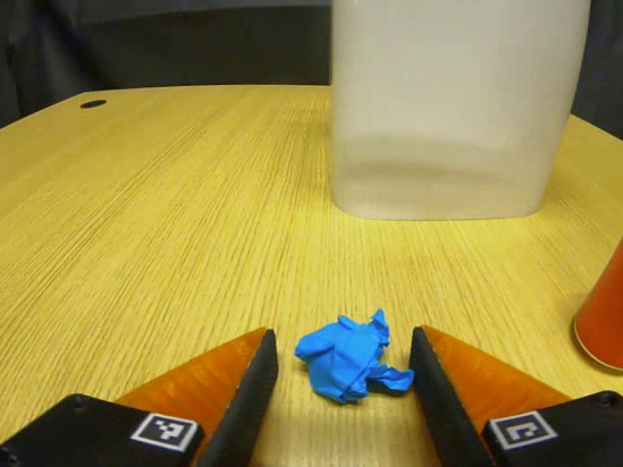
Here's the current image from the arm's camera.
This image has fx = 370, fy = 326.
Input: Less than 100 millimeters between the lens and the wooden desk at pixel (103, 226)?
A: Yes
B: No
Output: B
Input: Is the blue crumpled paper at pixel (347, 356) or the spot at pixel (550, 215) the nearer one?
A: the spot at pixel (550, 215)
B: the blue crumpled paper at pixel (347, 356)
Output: B
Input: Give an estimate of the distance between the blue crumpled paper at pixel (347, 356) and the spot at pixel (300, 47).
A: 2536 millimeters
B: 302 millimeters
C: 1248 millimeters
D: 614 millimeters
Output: D
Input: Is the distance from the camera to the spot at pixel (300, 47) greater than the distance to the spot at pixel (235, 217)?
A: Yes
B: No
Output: A
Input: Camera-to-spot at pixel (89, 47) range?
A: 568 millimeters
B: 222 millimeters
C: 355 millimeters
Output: A
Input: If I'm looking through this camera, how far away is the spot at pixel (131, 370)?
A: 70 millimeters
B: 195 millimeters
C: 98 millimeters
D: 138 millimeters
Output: D
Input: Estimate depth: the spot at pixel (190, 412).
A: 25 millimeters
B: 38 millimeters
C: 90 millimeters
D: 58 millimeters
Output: C
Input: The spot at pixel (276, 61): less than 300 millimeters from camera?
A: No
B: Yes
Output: A
